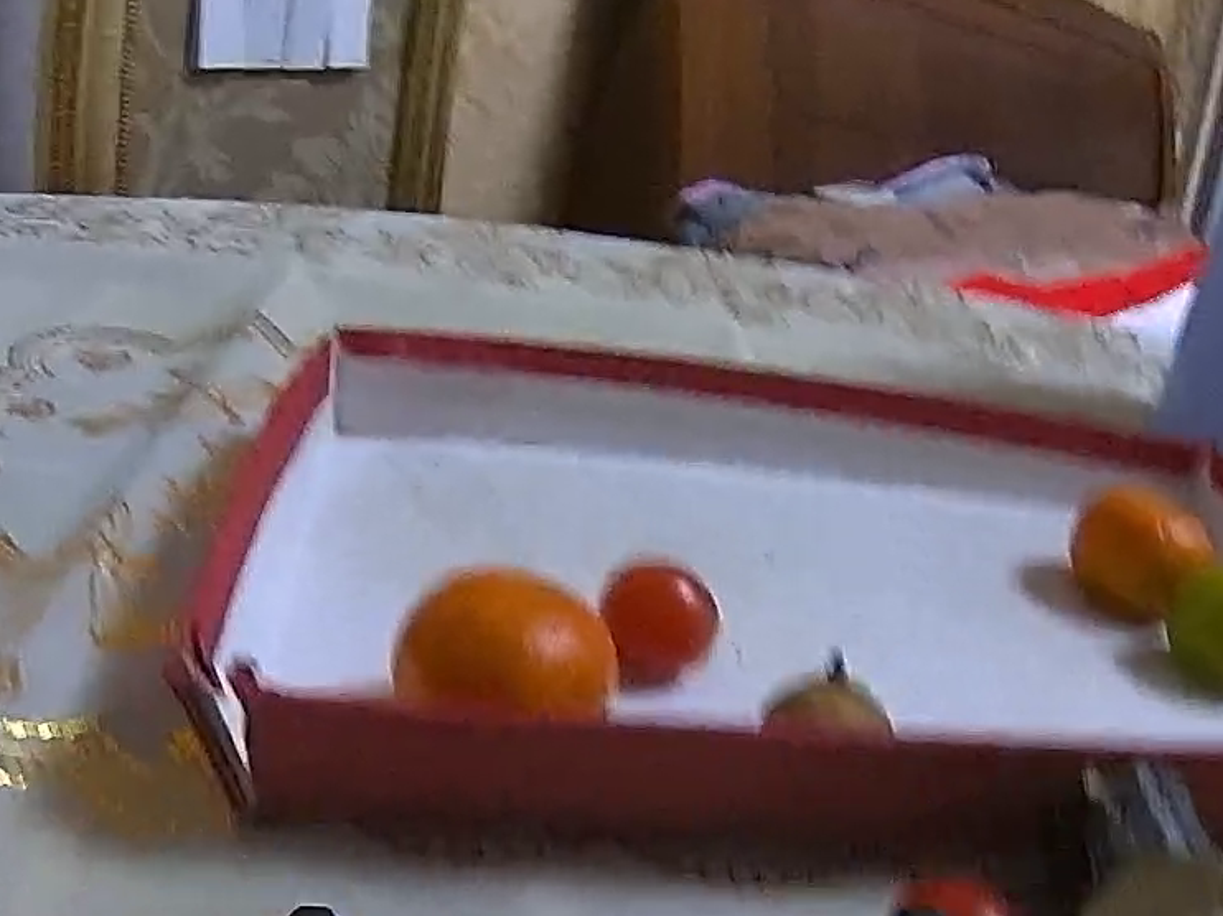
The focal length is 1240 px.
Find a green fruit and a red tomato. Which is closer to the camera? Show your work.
Green fruit: at (1220, 628), depth ≈ 31.3 cm
Red tomato: at (661, 613), depth ≈ 27.5 cm
Comparison: 27.5 < 31.3
Closer to the camera: red tomato
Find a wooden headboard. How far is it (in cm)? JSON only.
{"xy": [790, 33], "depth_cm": 133.8}
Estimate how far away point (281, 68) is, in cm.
93.5
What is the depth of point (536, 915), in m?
0.21
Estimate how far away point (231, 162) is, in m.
0.95
